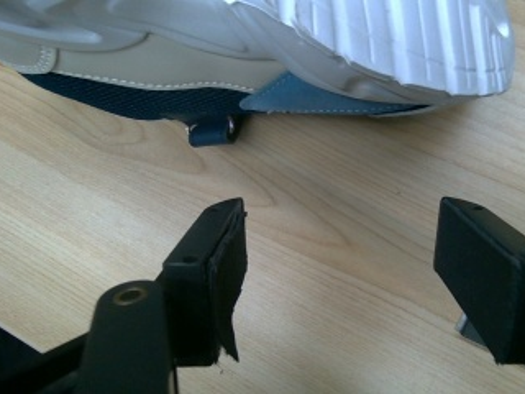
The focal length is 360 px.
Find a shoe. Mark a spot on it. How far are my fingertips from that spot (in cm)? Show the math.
Where the fingertips would meet: at (339, 224), depth ≈ 11.2 cm
Shoe: at (199, 61), depth ≈ 11.4 cm
Ahead = object depth - fingertip depth = 11.4 - 11.2 = 0.2 cm
Right of the fingertips ≈ -4.5 cm
Down from the fingertips ≈ -5.2 cm
Distance = √(ahead² + right² + down²) = √(0.2² + (-4.5)² + (-5.2)²) = 6.9 cm
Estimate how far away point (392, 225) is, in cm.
16.4
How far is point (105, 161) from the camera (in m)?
0.181
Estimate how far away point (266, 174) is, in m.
0.172
